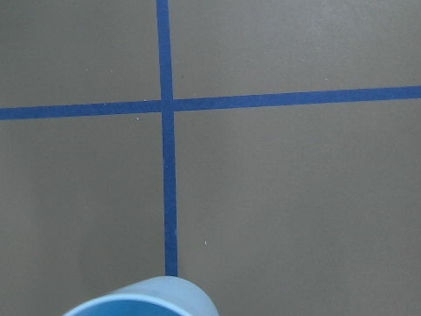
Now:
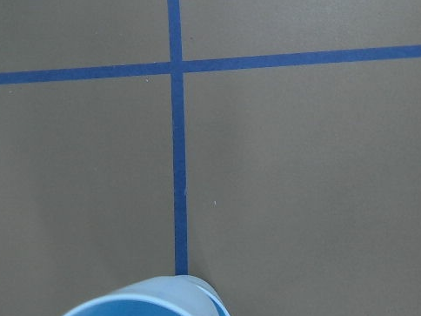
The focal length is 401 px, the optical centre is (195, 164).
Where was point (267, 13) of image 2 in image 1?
[258, 52]
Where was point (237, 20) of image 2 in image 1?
[228, 59]
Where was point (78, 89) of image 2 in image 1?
[68, 126]
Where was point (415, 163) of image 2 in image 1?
[403, 204]
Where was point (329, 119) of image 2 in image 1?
[318, 160]
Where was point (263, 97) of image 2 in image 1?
[254, 137]
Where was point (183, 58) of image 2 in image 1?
[174, 97]
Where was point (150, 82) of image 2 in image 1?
[141, 120]
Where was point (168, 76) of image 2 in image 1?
[159, 114]
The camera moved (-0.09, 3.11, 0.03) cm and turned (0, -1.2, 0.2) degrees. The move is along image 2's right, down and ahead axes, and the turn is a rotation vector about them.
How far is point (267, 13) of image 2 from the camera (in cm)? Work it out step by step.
Match in image 1: (258, 52)
Lens distortion: small
With the camera's turn undone = (258, 52) rotated by (0, 1.2, -0.2) degrees = (266, 51)
Shift in y = 51 - 13 = 38 px
Pixels from centre = 51 - 164 = -113 px
Depth = (focal length · move down - pixels from centre · move ahead) / shift = (401 · 3.11 - (-113) · 0.03) / 38 = (1247.11 - (-3.39)) / 38 = 1250.5 / 38 = 32.9 cm
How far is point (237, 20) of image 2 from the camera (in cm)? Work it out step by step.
Match in image 1: (228, 59)
Lens distortion: small
With the camera's turn undone = (228, 59) rotated by (0, 1.2, -0.2) degrees = (236, 59)
Shift in y = 59 - 20 = 39 px
Pixels from centre = 59 - 164 = -105 px
Depth = (focal length · move down - pixels from centre · move ahead) / shift = (401 · 3.11 - (-105) · 0.03) / 39 = (1247.11 - (-3.15)) / 39 = 1250.26 / 39 = 32.1 cm
